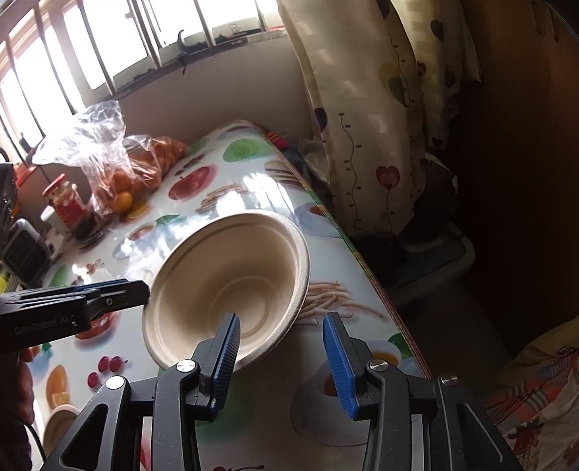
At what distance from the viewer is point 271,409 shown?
0.13 meters

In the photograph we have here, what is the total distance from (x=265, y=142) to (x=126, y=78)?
46.6 cm

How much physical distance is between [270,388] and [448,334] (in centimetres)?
70.1

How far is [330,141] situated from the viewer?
15.49 inches

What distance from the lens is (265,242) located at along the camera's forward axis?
183 mm

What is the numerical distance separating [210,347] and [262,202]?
0.673 ft

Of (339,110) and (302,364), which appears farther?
(339,110)

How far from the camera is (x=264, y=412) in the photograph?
5.05 inches

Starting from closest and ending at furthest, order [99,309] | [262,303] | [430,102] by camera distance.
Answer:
[99,309] → [262,303] → [430,102]

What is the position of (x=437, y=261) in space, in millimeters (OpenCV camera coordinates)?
(377, 59, 538)

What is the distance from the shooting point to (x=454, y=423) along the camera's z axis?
43mm

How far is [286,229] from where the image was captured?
160 millimetres

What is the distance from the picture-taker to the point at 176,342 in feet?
0.49

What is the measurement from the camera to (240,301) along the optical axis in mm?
189

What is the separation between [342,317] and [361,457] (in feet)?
0.33

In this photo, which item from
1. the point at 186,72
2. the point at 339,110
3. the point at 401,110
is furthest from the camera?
the point at 186,72

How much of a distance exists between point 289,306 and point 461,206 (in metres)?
0.76

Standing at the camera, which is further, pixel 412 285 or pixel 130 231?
pixel 412 285

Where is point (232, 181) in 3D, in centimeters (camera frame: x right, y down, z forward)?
(-7.9, -7.6, 32.8)

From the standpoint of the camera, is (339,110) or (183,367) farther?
(339,110)

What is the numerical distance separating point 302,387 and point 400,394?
96mm

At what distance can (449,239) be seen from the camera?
1.879 ft

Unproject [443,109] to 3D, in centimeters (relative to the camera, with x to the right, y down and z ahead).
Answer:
(44.3, -37.1, 53.5)
